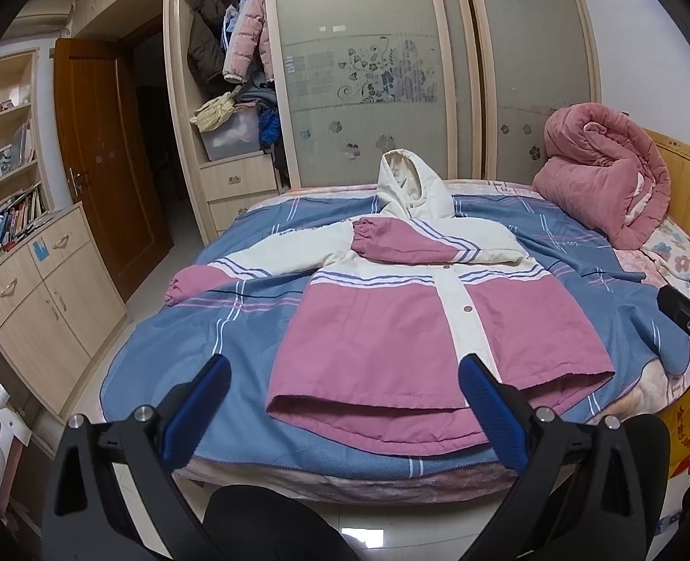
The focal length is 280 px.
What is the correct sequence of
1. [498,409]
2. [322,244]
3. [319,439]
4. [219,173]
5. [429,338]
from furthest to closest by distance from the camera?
[219,173]
[322,244]
[429,338]
[319,439]
[498,409]

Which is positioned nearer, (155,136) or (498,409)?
(498,409)

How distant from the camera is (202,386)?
8.3cm

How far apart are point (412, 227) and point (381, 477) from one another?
1.926 feet

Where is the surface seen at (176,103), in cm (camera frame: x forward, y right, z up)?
(103.0, -87.3, 91.2)

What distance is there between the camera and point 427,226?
2.323ft

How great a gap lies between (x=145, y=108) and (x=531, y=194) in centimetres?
315.3

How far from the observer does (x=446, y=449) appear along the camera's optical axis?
279mm

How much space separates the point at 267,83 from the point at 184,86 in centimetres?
48.1

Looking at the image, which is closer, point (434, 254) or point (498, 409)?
point (498, 409)

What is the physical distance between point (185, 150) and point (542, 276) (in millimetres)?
1602

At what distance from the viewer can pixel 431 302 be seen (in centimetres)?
47.4

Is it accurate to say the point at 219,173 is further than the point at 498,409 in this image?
Yes

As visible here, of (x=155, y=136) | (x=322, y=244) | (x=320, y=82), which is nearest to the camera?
(x=322, y=244)

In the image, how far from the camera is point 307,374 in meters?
0.33

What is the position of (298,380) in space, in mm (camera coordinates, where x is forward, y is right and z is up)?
(320, -57, -122)

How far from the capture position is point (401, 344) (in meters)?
0.38

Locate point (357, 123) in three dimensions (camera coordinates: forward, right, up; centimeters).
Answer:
(114.6, 5.8, 72.8)

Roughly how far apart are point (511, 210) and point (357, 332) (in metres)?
0.78

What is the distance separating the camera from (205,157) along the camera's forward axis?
1324 millimetres

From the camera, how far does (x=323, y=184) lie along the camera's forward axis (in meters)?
1.32

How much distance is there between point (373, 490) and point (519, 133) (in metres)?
1.58

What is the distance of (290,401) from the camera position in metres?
0.33
